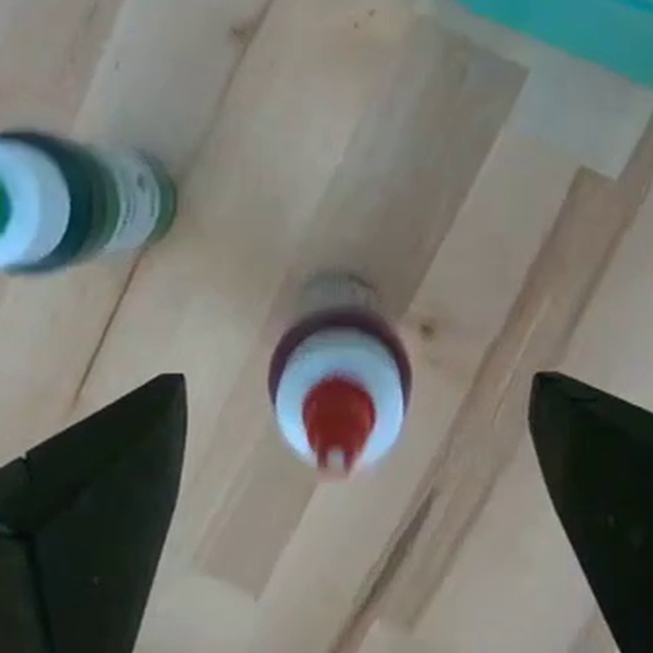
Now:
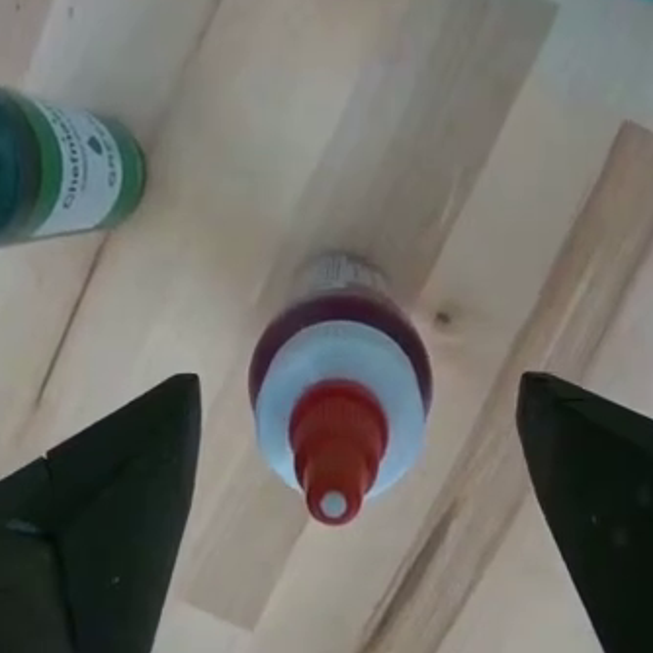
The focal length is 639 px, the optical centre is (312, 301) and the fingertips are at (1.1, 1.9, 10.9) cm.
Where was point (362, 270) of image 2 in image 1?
[359, 288]
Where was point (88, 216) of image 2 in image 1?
[132, 241]
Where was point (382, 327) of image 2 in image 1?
[375, 336]
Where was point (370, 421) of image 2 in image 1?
[363, 411]
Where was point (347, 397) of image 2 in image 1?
[345, 392]
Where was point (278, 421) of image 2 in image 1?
[294, 407]
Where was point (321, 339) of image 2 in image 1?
[326, 344]
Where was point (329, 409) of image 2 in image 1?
[332, 400]
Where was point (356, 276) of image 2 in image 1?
[354, 293]
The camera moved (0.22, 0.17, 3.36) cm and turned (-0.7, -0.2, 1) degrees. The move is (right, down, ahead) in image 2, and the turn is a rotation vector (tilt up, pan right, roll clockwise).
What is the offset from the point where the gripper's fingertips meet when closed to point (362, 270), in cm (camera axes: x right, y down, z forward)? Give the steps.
Same point in image 1: (359, 288)
Lens distortion: small
With the camera's turn undone = (359, 288) rotated by (0.7, 0.2, -1) degrees = (361, 279)
Shift in y = 279 - 270 = 9 px, too small to triangulate
Depth ≈ 17.9 cm
Right of the camera = (x - centre x) * depth / focal length = (362 - 312) * 17.9 / 639 = 1.4 cm
Down from the camera = (y - centre y) * depth / focal length = (270 - 301) * 17.9 / 639 = -0.9 cm
From the fingertips = (right, down, depth) - fingertips = (1.4, -0.9, 17.9) - (1.1, 1.9, 10.9) = (0.3, -2.8, 7.0) cm
Between the fingers? no
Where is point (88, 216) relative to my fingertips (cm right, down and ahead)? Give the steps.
Same point in image 1: (132, 241)
Lens distortion: small
With the camera's turn undone = (132, 241) rotated by (0.7, 0.2, -1) degrees = (133, 236)
Shift in x = 133 - 88 = 45 px
Pixels from centre = 133 - 312 = -179 px
Depth = (focal length * move right - pixels from centre * move ahead) / shift = (639 * 0.22 - (-179) * 3.36) / 45 = (140.58 - (-601.44)) / 45 = 742.02 / 45 = 16.5 cm
Right of the camera = (x - centre x) * depth / focal length = (88 - 312) * 16.5 / 639 = -5.8 cm
Down from the camera = (y - centre y) * depth / focal length = (216 - 301) * 16.5 / 639 = -2.2 cm
From the fingertips = (right, down, depth) - fingertips = (-5.8, -2.2, 16.5) - (1.1, 1.9, 10.9) = (-6.9, -4.1, 5.6) cm
Between the fingers? no
